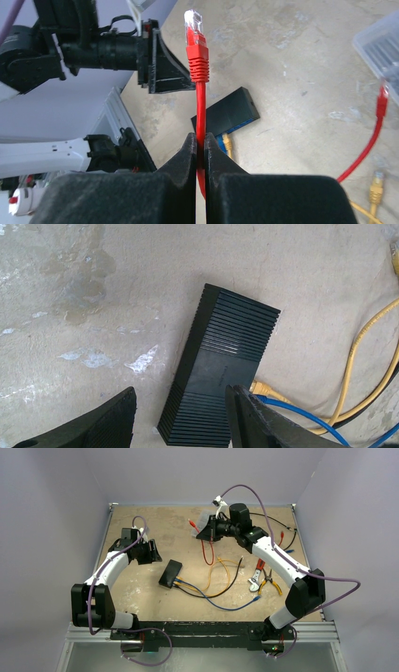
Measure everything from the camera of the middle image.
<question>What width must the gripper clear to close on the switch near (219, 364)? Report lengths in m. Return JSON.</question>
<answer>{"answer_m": 0.070}</answer>
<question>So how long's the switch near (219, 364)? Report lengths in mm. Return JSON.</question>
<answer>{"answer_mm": 137}</answer>
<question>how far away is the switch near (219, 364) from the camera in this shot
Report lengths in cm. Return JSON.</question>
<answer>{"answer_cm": 22.9}</answer>
